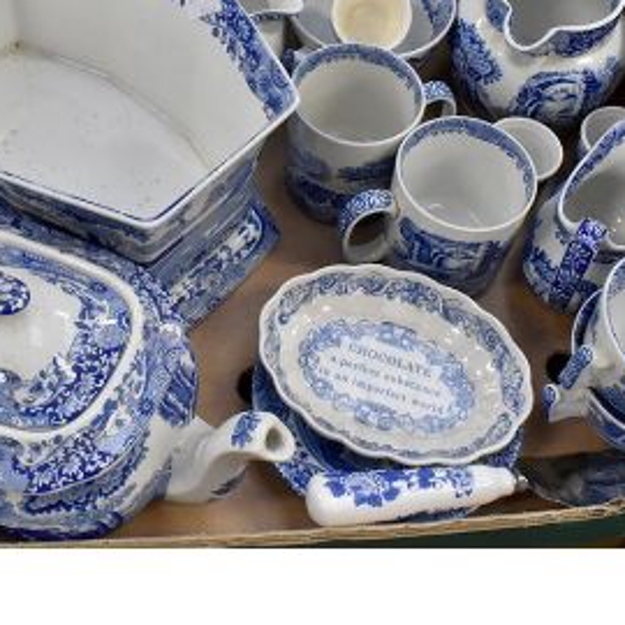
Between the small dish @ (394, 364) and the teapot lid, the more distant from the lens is the small dish.
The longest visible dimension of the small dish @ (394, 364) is 0.15 m.
